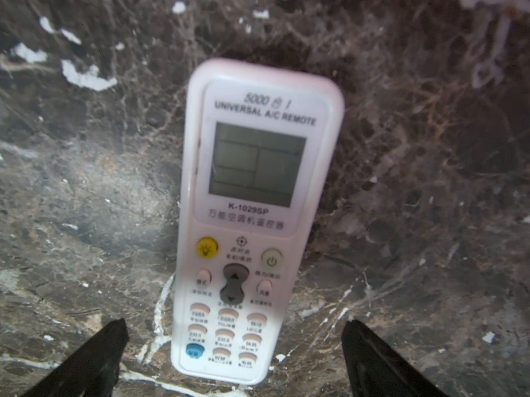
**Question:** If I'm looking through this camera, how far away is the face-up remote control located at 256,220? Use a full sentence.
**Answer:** The distance between the lens and the face-up remote control located at 256,220 is 3.4 in.

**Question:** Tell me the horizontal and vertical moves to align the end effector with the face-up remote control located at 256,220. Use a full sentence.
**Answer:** The planar move that aligns the end effector with the face-up remote control located at 256,220 is 0.4 in right and 1.7 in up.

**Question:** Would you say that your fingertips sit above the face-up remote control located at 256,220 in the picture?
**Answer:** No.

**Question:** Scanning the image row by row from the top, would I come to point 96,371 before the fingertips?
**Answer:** No.

